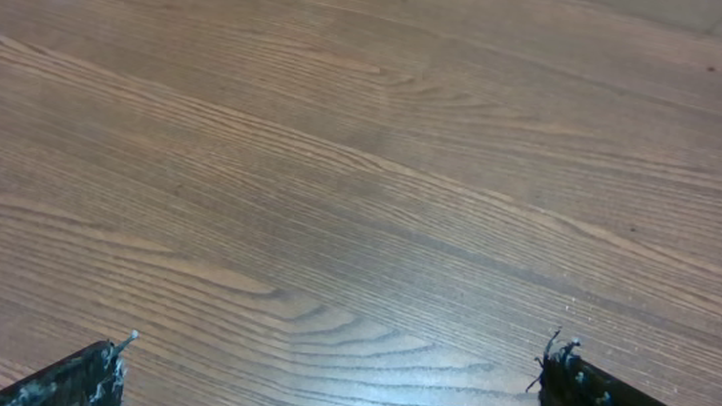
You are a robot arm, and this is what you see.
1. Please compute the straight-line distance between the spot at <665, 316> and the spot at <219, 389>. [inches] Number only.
15.0
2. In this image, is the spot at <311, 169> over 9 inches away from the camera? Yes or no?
Yes
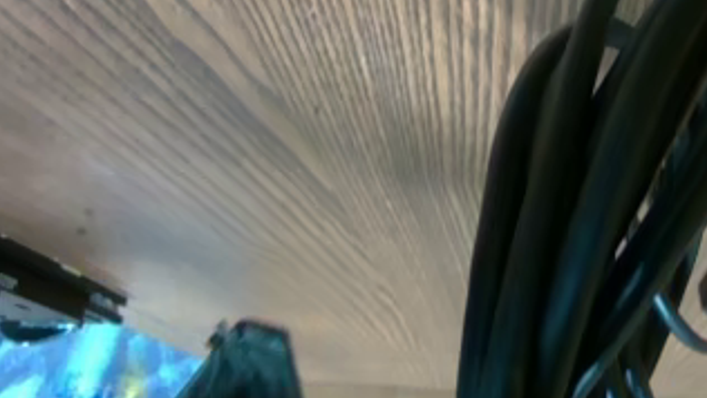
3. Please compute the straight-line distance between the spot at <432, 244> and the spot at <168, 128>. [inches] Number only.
5.7
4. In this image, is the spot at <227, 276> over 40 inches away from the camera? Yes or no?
No
